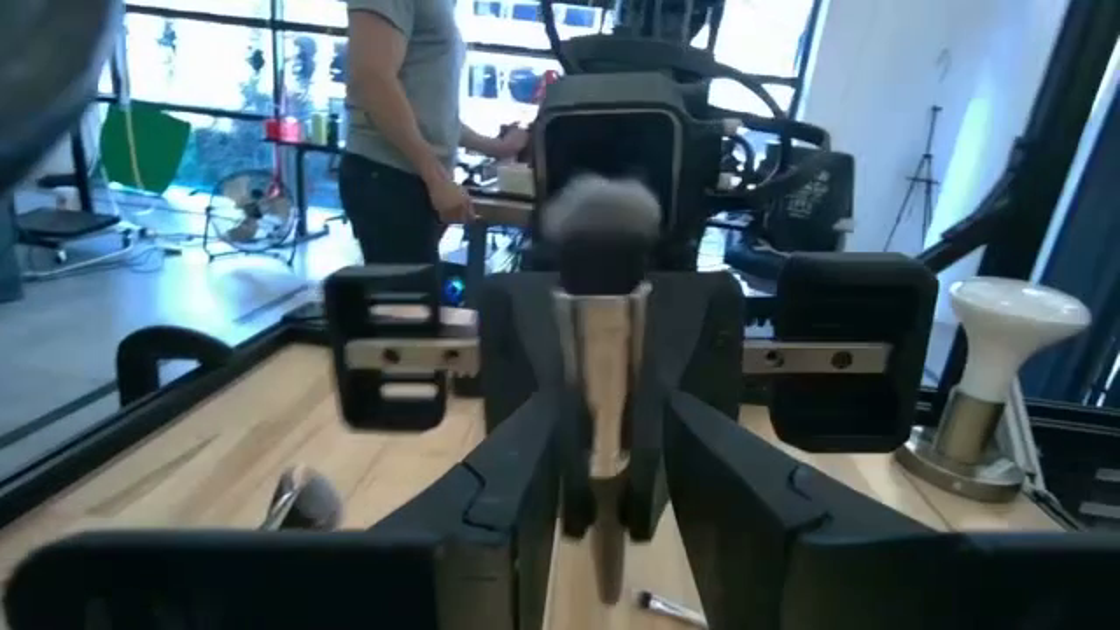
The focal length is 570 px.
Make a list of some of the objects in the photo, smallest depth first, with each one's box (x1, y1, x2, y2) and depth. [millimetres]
- white light bulb: [950, 276, 1090, 402], 449 mm
- metal lamp base: [894, 427, 1024, 502], 481 mm
- black tripod: [884, 105, 942, 252], 3609 mm
- silver fan: [206, 170, 296, 252], 3706 mm
- red container: [264, 117, 301, 144], 3709 mm

